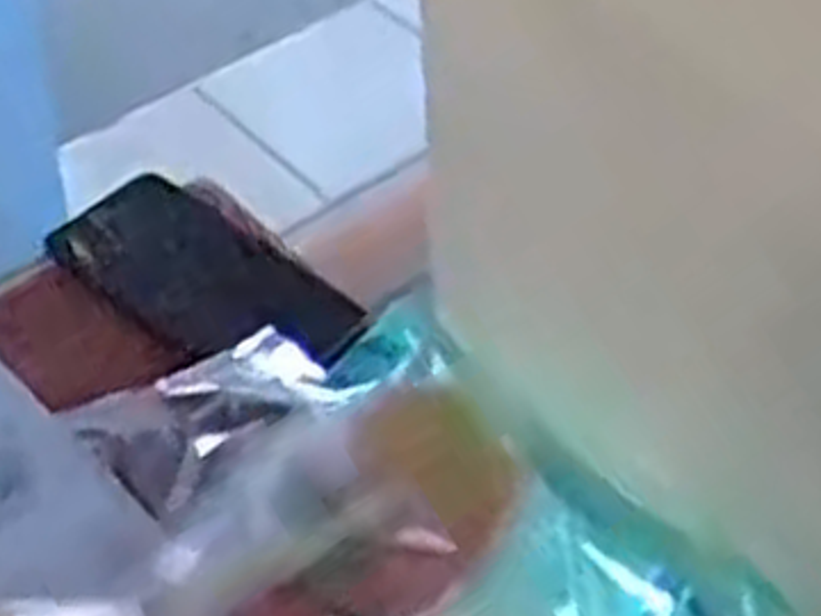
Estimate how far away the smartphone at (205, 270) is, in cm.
88.2
